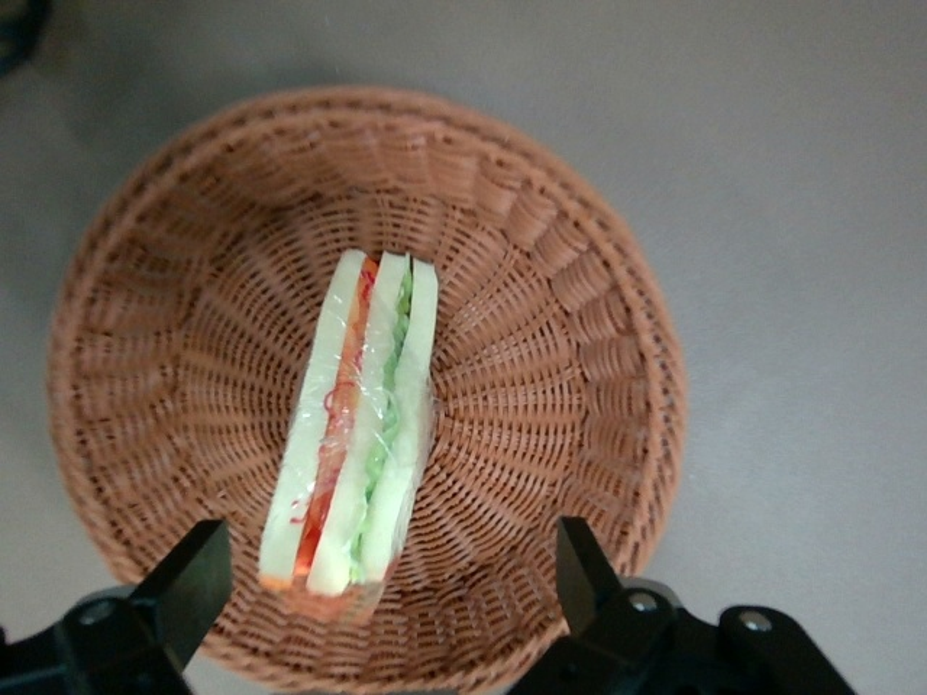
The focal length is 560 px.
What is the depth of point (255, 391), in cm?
30.2
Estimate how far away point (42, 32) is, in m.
0.283
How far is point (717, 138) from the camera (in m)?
0.276
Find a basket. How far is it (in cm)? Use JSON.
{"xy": [197, 281], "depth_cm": 28.4}
